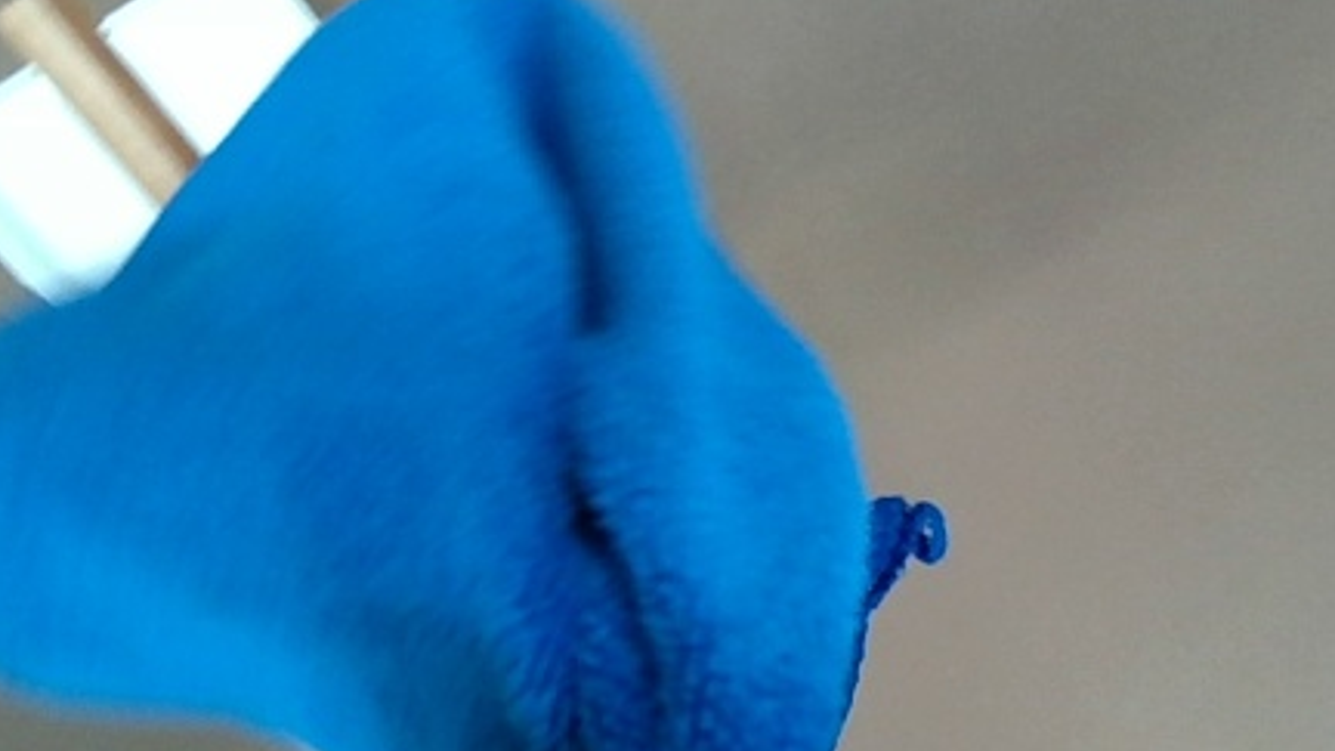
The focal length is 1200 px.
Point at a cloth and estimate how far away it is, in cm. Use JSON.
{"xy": [400, 480], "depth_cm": 12.5}
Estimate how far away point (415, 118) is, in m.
0.15
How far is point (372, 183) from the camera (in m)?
0.15
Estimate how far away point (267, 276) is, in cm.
14.6
